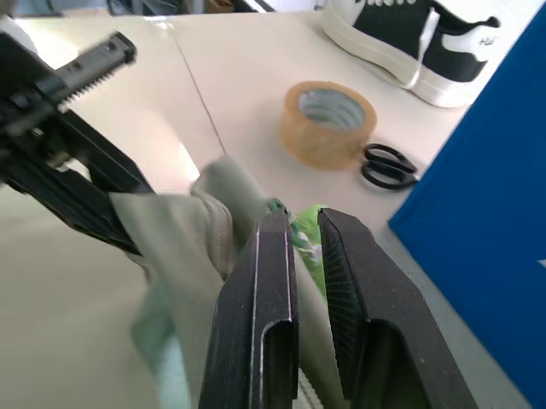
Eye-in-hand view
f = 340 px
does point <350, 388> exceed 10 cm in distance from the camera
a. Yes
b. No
b
